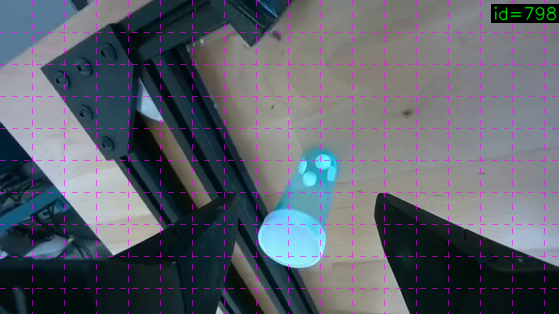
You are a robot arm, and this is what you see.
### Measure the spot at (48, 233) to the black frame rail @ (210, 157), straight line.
72 inches

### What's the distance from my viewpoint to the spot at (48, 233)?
59 inches

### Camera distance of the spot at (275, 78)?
6 inches

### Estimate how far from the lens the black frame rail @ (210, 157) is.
6 inches

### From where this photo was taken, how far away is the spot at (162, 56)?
5 inches

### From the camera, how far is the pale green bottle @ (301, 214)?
4 inches

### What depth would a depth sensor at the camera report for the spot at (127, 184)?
9 inches

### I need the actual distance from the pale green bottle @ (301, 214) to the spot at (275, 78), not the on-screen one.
3 inches

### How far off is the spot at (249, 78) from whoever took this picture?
6 inches

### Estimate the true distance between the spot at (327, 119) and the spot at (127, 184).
6 inches

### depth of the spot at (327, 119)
6 inches

